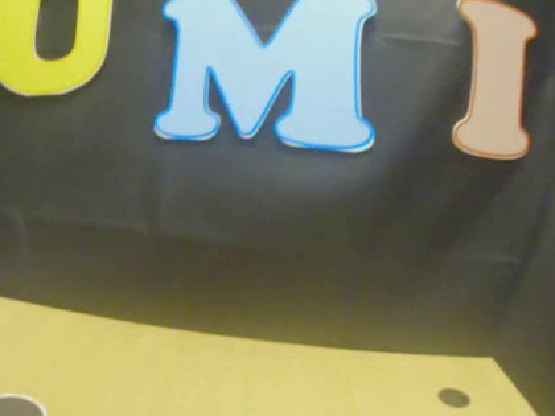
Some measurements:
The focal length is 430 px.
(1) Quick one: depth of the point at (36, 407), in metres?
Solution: 0.270 metres.
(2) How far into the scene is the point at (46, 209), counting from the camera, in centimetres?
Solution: 69.7 centimetres.
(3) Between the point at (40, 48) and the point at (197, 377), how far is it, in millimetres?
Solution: 728 millimetres.
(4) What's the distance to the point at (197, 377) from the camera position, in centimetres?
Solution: 52.9 centimetres.
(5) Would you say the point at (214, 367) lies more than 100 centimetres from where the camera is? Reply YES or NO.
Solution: NO.
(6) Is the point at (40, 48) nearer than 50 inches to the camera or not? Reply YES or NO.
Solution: YES.
